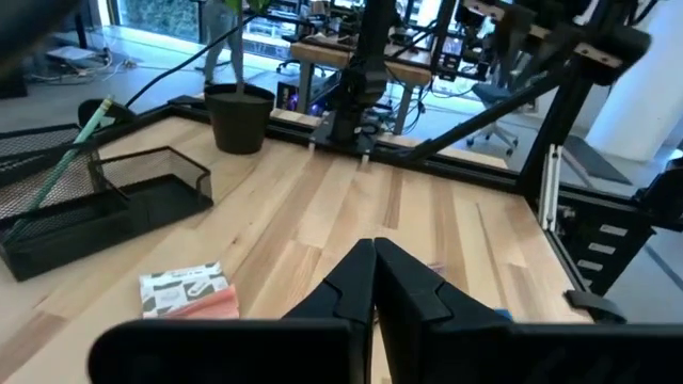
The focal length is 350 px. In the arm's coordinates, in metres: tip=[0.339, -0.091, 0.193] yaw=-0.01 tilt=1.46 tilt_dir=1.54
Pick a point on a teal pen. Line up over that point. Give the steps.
Teal pen: pixel (64, 160)
Where the gripper would land: below the picture
Gap right in the picture ≈ -0.278 m
Gap up in the picture ≈ 0.238 m
Picture right, in the arm's axes = (cos(yaw), sin(yaw)) = (cos(-0.01), sin(-0.01)) = (1.000, -0.010)
Picture up, in the arm's axes = (-sin(yaw), cos(yaw)) = (0.010, 1.000)
Move = gap right × picture right + gap up × picture up = -0.278 × (1.000, -0.010) + 0.238 × (0.010, 1.000) = (-0.276, 0.241) m
New position = tip + move = (0.339, -0.091) + (-0.276, 0.241) = (0.063, 0.150) m
Length of the move = √((-0.276)² + 0.241²) = 0.366 m
Lined up before the move (within 0.02 m)? 0.366 ≥ 0.02, so no
